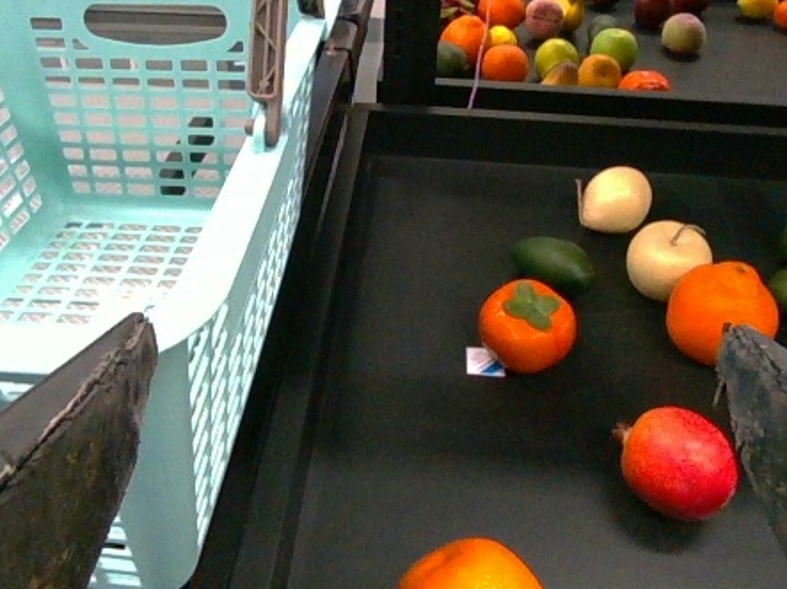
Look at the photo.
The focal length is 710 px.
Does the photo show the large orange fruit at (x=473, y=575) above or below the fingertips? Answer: below
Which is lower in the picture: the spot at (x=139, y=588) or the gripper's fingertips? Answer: the spot at (x=139, y=588)
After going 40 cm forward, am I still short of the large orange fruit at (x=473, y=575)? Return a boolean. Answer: false
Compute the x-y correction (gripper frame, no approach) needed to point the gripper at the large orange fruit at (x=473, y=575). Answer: 5.0 cm to the right, 32.7 cm down
